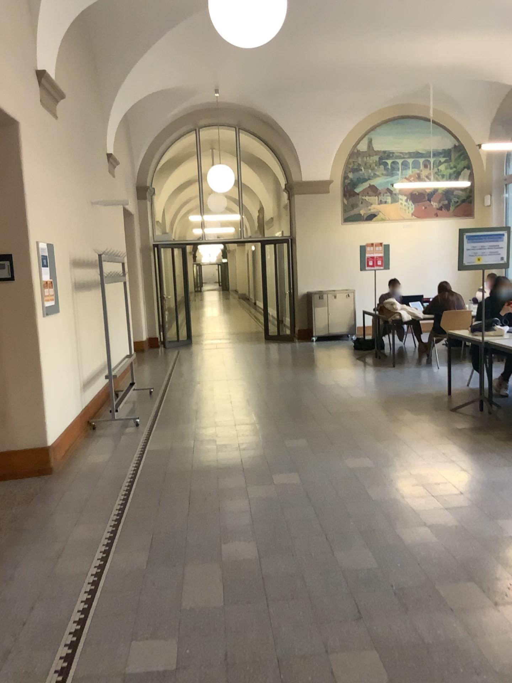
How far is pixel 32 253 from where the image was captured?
4.47 metres

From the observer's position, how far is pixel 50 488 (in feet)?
13.4

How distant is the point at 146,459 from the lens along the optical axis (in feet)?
15.1

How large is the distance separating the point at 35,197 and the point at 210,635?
12.1 feet

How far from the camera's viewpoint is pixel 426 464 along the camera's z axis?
4.22m

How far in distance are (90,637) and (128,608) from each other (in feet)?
0.75

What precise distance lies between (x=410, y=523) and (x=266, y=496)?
956 millimetres

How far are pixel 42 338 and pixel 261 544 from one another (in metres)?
2.52

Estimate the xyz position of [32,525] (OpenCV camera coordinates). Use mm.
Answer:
(-1375, 1181, 3508)

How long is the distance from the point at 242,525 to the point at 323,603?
88cm

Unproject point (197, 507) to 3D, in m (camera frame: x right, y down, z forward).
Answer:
(-0.37, 1.11, 3.67)

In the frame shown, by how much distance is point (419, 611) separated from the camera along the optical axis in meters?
2.49

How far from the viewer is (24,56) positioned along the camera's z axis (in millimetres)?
4320

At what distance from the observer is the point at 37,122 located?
4.85m

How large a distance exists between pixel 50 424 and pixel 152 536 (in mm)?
1883

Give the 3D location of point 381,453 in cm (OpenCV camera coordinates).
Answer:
(100, 95, 450)

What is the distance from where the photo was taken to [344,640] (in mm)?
2326

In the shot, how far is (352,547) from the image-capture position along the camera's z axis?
3064mm
